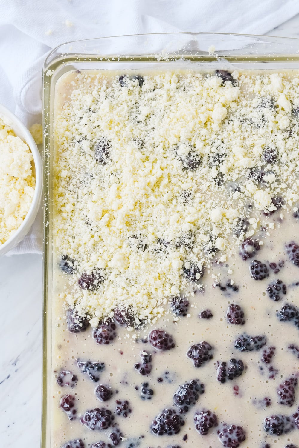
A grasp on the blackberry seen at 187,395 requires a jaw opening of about 1.7 cm.
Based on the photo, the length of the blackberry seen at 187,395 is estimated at 2.6 cm.
